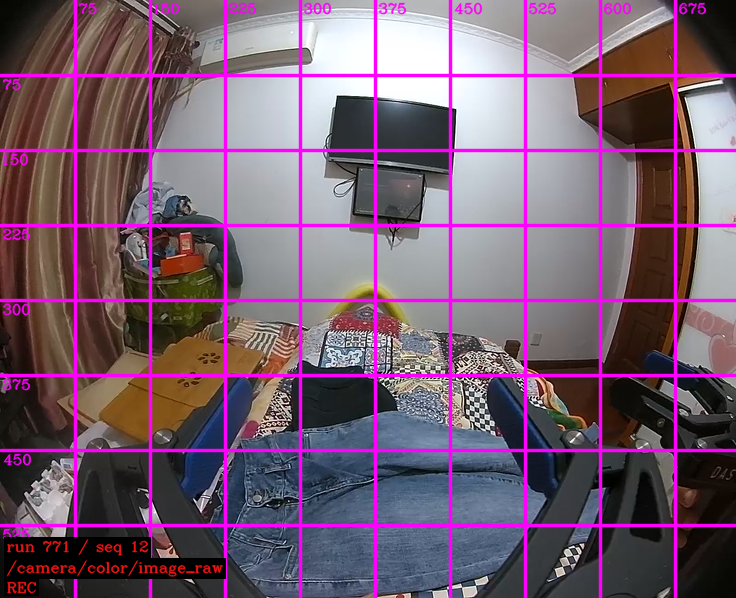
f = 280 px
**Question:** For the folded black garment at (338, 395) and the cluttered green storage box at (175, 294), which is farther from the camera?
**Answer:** the cluttered green storage box

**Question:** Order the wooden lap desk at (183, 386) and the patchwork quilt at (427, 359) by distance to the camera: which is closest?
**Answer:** the wooden lap desk

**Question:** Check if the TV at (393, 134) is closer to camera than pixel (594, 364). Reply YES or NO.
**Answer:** YES

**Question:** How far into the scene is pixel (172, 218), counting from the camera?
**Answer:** 140 centimetres

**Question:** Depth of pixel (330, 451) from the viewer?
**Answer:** 45 centimetres

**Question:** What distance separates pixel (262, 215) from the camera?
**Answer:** 164 centimetres

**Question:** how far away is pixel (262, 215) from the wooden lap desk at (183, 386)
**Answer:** 127 centimetres

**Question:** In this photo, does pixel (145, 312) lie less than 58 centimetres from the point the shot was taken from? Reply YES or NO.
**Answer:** NO

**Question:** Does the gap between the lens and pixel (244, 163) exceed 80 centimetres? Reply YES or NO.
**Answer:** YES

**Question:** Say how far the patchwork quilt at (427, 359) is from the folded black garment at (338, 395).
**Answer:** 31 centimetres

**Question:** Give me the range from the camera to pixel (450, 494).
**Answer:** 32 centimetres

